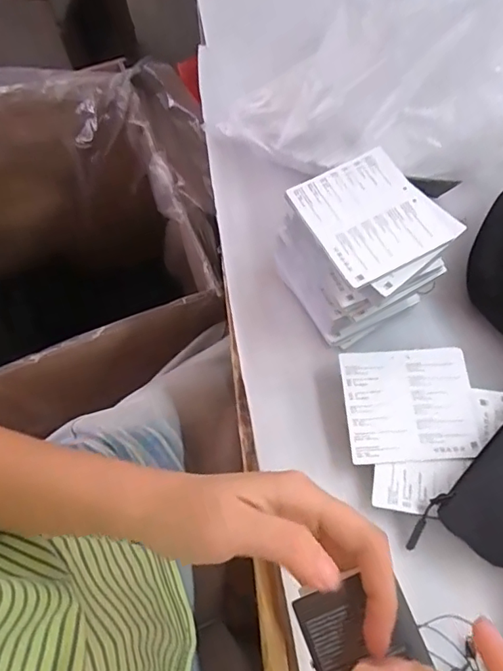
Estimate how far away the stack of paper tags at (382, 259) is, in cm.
43.6
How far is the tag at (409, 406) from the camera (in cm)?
40.7
